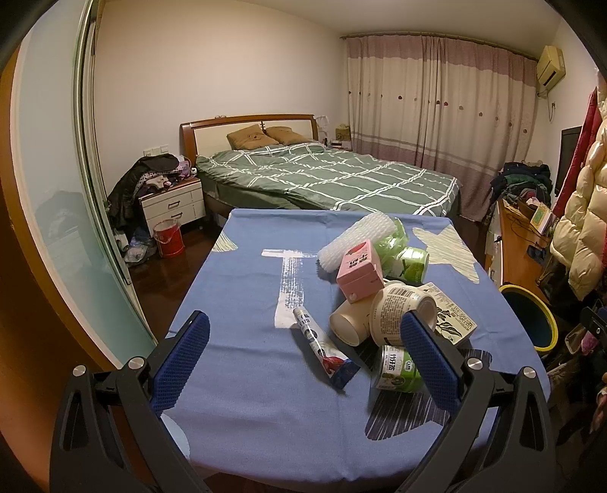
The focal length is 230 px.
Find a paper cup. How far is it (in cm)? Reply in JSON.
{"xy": [351, 324], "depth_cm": 26.5}
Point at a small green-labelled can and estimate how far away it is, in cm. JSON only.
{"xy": [396, 369], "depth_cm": 20.9}
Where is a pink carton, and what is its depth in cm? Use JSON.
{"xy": [358, 271], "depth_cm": 27.1}
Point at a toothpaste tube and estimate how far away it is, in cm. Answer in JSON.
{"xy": [322, 346], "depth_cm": 26.3}
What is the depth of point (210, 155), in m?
2.158
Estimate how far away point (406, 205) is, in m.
1.162
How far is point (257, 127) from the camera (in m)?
2.381
